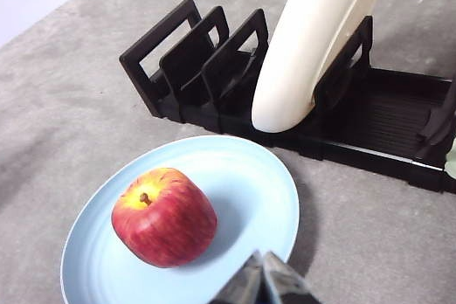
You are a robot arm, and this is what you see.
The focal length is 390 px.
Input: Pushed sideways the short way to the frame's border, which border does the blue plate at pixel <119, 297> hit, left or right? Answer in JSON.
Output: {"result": "left"}
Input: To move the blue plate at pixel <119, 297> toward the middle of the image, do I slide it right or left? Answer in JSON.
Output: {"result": "right"}
